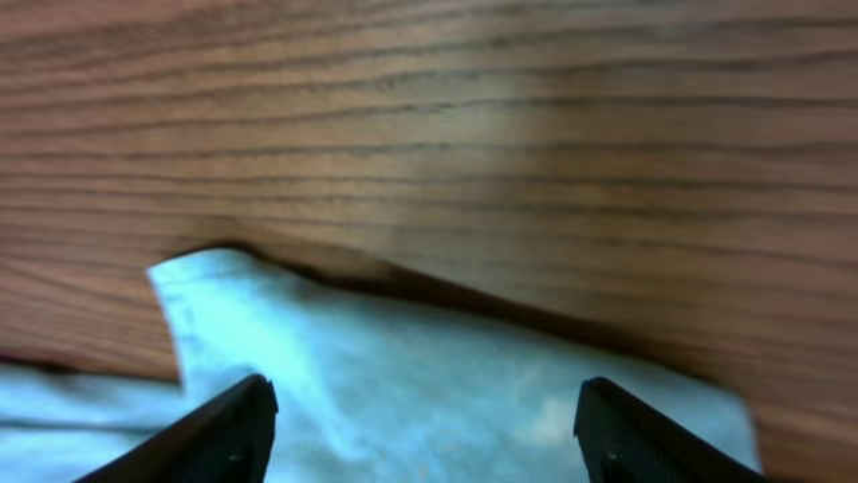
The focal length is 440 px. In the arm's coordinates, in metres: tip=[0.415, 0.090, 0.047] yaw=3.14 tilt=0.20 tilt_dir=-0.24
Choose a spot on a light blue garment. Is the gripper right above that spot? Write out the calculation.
Light blue garment: pixel (426, 393)
Spot straight below the gripper: (458, 283)
Offset right in the picture ≈ -0.008 m
Offset up in the picture ≈ -0.037 m
Picture right, in the arm's axes = (cos(yaw), sin(yaw)) = (cos(3.14), sin(3.14)) = (-1.000, 0.002)
Picture up, in the arm's axes = (-sin(yaw), cos(yaw)) = (-0.002, -1.000)
Move = offset right × picture right + offset up × picture up = -0.008 × (-1.000, 0.002) + (-0.037) × (-0.002, -1.000) = (0.008, 0.037) m
Target = tip + move = (0.415, 0.090) + (0.008, 0.037) = (0.423, 0.127) m
Distance to move = √(0.008² + 0.037²) = 0.038 m
Lined up (within 0.02 m)? 0.038 ≥ 0.02, so no
